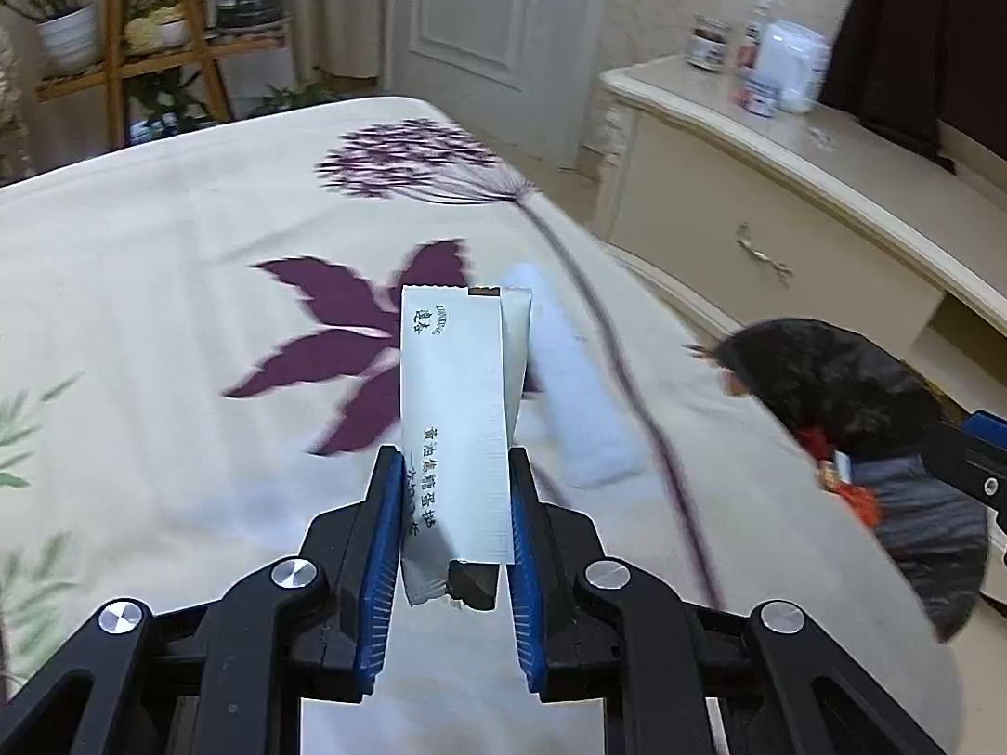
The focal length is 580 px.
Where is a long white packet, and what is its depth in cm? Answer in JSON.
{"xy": [568, 376], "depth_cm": 21.2}
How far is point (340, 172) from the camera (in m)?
0.325
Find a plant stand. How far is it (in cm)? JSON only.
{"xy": [116, 36], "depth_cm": 90.9}
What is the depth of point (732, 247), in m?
0.880
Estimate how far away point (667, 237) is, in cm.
98.0
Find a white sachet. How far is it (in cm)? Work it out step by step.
Pixel: (458, 396)
Opposite edges: (398, 443), (510, 448)
Apparent span = √((510 − 398)² + (448 − 443)²) = 112 px
Real span ≈ 2.4 cm
Distance from the camera = focal length × real span / apparent span = 580 × 2.4 / 112 = 12.4 cm
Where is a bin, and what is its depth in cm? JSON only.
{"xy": [825, 376], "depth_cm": 38.9}
